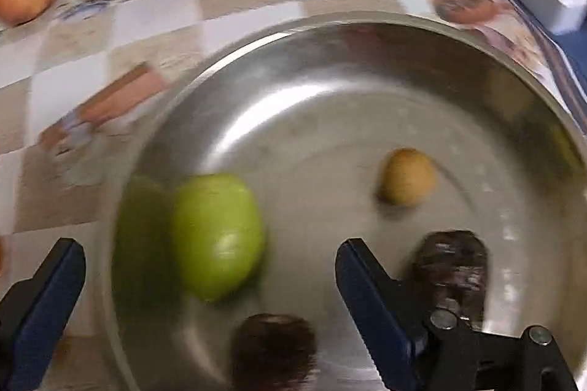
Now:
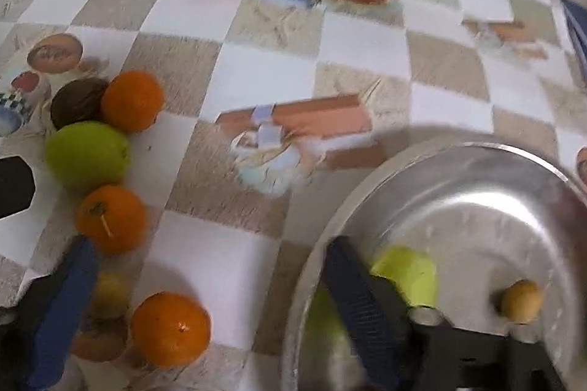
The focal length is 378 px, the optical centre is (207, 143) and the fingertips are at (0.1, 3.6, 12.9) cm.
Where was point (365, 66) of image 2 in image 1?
[154, 33]
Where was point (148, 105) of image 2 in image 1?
out of view
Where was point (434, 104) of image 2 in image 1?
[230, 29]
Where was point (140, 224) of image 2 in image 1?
out of view
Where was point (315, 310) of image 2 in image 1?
[142, 278]
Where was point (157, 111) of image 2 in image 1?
out of view
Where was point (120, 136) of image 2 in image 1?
out of view
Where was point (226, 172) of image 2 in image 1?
[52, 181]
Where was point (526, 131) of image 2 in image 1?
[350, 3]
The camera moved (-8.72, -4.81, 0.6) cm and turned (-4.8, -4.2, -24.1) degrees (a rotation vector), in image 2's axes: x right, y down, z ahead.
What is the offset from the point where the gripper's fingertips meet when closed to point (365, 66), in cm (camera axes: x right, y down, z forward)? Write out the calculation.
Same point in image 1: (154, 33)
Lens distortion: too large to triangulate
Depth by eye ≈ 23.6 cm
Right of the camera ≈ 10.7 cm
Down from the camera ≈ -5.2 cm
Offset = (right, down, depth) - fingertips = (10.7, -5.2, 23.6) - (0.1, 3.6, 12.9) = (10.6, -8.8, 10.7) cm
Between the fingers? no
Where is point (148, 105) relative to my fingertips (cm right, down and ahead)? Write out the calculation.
Same point in image 1: out of view, so can't triangulate
Depth by eye ≈ 21.2 cm
Right of the camera = (x - centre x) * depth / focal length = (148 - 207) * 21.2 / 378 = -3.3 cm
Down from the camera = (y - centre y) * depth / focal length = (105 - 143) * 21.2 / 378 = -2.1 cm
Offset = (right, down, depth) - fingertips = (-3.3, -2.1, 21.2) - (0.1, 3.6, 12.9) = (-3.4, -5.7, 8.3) cm
Between the fingers? no
